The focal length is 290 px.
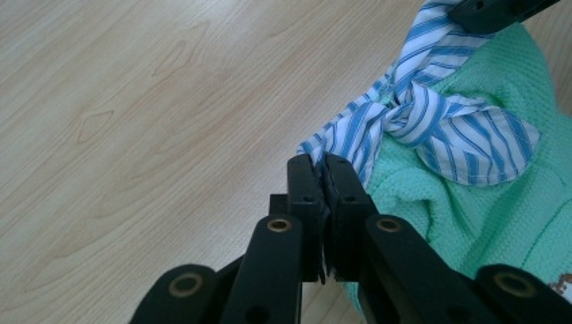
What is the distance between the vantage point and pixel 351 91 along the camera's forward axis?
0.198m

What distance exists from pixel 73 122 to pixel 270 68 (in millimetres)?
144

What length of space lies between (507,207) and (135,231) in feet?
0.651

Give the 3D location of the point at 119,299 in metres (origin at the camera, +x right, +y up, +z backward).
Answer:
(-0.094, -0.077, -0.163)

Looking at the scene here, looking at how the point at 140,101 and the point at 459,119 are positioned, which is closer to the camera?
the point at 459,119

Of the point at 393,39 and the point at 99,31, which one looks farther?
the point at 99,31

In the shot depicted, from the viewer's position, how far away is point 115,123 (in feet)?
0.661

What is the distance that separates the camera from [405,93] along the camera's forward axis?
103mm

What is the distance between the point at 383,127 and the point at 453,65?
4.0 centimetres

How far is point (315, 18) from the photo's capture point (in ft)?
0.727

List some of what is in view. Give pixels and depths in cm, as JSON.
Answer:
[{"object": "loose knot", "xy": [405, 122], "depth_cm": 10.2}]

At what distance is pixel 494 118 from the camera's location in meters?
0.115

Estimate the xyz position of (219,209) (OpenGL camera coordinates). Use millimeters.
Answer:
(-40, -29, -177)

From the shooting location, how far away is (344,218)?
74mm

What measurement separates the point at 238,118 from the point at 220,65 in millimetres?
46

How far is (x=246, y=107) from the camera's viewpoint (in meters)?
0.199

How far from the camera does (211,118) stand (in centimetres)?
19.8
